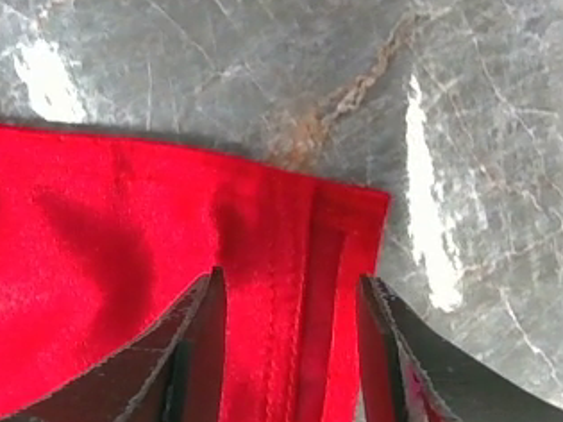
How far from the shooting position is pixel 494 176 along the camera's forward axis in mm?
152

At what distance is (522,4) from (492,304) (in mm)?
70

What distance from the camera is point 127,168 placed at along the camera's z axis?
151 mm

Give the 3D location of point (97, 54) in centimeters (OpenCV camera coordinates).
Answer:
(-3.8, -3.2, 14.3)

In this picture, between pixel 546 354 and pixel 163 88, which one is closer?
pixel 163 88

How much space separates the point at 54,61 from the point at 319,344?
3.44 inches

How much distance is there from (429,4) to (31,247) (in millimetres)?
101

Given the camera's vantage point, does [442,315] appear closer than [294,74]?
No

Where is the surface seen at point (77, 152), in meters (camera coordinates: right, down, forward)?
(-0.044, -0.012, 0.151)

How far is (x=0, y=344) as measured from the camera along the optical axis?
0.17 metres

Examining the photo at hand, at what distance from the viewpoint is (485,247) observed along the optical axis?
160 millimetres

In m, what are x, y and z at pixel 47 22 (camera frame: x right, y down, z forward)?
(-0.047, -0.038, 0.141)

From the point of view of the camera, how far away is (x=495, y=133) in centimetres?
14.8

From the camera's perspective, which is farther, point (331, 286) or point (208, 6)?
point (331, 286)

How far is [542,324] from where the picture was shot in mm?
168

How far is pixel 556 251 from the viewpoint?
160 millimetres

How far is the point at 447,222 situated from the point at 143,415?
96 millimetres

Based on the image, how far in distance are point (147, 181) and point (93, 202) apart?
0.01m

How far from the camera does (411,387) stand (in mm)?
88

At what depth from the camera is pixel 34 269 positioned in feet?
0.53
